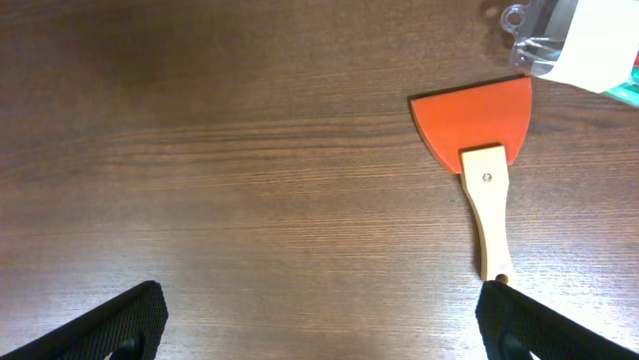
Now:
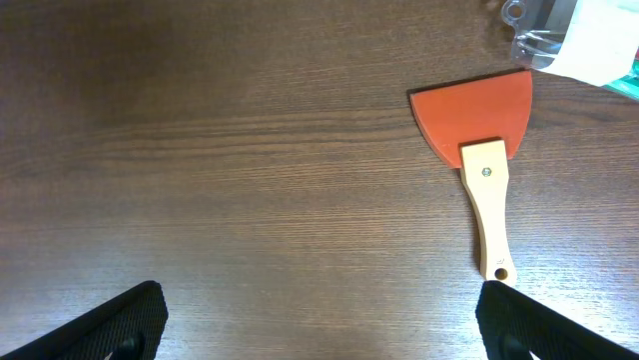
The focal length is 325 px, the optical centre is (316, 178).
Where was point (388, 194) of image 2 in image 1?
[389, 199]
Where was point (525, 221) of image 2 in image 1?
[526, 227]
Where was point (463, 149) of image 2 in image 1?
[464, 155]
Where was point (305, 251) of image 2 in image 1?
[305, 256]
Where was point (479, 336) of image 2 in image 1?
[480, 338]
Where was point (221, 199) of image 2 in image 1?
[222, 204]
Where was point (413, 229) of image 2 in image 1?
[414, 234]
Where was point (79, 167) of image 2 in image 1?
[81, 172]
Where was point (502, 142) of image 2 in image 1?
[502, 148]
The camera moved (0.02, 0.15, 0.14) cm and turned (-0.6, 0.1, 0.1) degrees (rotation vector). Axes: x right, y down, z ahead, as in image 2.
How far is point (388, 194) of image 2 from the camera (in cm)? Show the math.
Match in image 1: (389, 199)
Lens distortion: small
With the camera's turn undone = (389, 199) rotated by (0.6, -0.1, -0.1) degrees = (388, 195)
Shift in y = 195 − 194 = 1 px, too small to triangulate
Depth by eye ≈ 30.0 cm
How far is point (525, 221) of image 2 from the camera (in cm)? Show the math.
Match in image 1: (526, 227)
Lens distortion: small
With the camera's turn undone = (526, 227) rotated by (0.6, -0.1, -0.1) degrees = (525, 223)
Shift in y = 223 − 221 = 2 px, too small to triangulate
Depth by eye ≈ 28.3 cm
